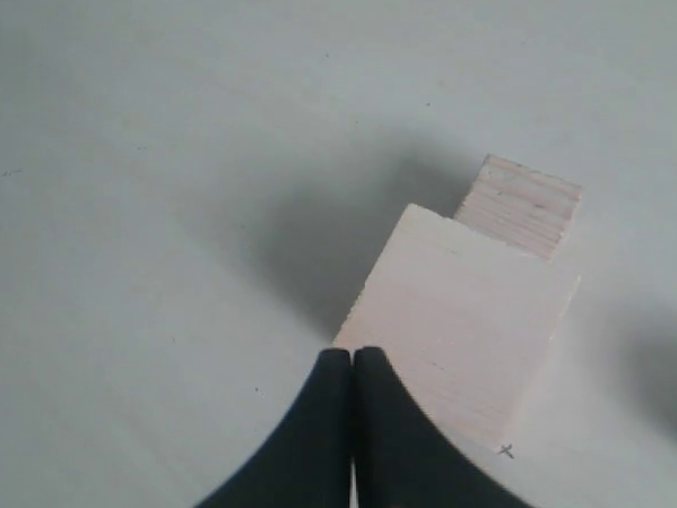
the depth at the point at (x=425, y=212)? 25.6 cm
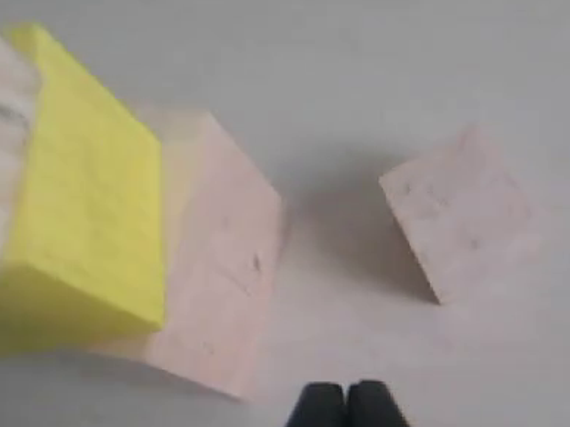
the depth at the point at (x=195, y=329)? 23.5 cm
